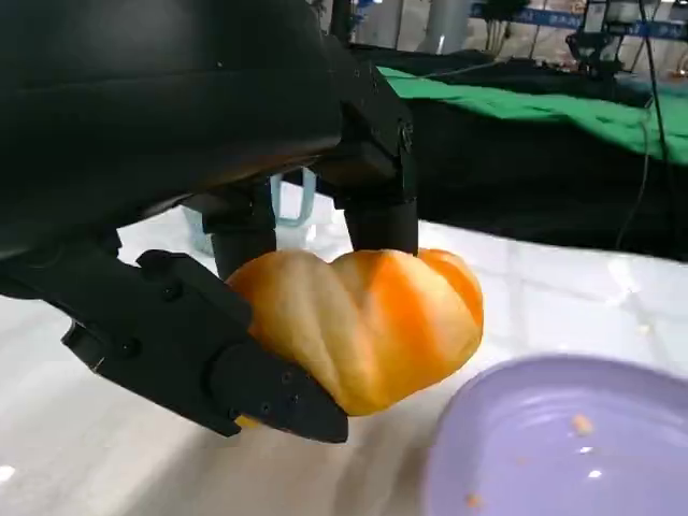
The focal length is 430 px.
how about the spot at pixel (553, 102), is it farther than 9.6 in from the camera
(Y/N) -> Y
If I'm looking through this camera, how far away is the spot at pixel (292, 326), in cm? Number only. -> 10.6
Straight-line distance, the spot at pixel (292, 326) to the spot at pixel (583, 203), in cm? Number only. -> 57.9
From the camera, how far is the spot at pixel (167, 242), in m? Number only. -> 0.337
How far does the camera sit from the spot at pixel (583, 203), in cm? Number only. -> 57.2
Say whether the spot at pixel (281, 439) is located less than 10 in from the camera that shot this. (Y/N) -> Y
